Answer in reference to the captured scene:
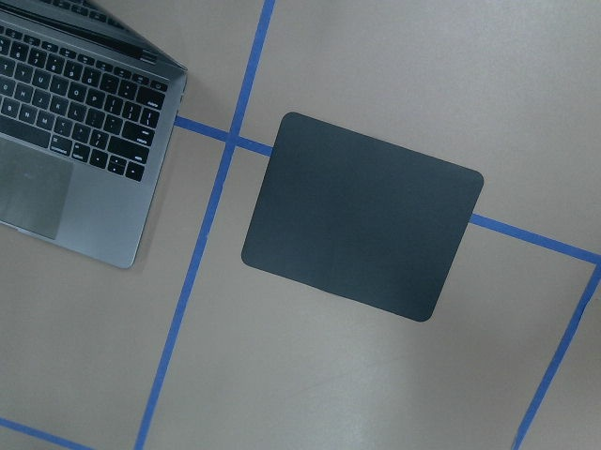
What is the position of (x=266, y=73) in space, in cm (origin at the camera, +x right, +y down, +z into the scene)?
(-3.4, -14.6, 42.1)

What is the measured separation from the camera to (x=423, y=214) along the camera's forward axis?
17.12 inches

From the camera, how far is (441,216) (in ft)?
1.42

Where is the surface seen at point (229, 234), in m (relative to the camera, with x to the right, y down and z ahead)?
(-0.074, 0.012, 0.450)

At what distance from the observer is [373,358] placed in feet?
1.52

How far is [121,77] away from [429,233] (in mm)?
342

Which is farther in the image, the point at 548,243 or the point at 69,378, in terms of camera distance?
the point at 69,378

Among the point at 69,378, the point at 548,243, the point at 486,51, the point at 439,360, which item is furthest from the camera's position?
the point at 69,378

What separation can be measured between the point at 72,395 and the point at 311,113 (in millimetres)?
413

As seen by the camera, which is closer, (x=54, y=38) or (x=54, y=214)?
(x=54, y=38)

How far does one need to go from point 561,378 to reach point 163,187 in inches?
18.18

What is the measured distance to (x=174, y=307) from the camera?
1.534ft

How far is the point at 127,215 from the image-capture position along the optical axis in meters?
0.45

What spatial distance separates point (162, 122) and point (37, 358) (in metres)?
0.31

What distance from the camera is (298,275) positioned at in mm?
453

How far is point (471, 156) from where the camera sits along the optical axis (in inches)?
16.64

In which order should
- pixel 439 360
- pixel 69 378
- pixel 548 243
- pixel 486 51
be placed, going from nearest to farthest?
pixel 486 51 < pixel 548 243 < pixel 439 360 < pixel 69 378

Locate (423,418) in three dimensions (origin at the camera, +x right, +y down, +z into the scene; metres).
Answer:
(0.135, 0.214, 0.472)

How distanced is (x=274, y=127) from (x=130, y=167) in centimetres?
15.1

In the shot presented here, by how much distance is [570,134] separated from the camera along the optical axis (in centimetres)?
41.4

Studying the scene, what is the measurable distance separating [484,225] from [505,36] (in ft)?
0.59

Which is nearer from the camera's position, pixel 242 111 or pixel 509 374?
pixel 242 111

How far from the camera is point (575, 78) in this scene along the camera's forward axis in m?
0.41
